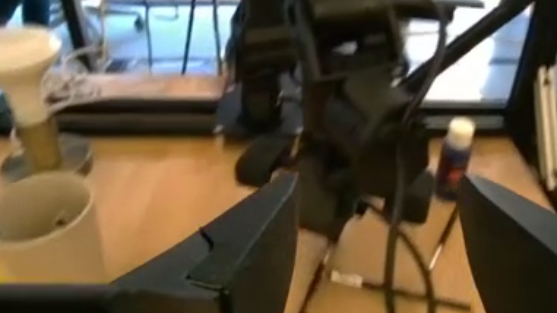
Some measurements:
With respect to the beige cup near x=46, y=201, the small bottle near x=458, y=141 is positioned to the right in the frame.
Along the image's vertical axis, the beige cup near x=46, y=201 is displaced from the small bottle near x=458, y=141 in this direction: down.
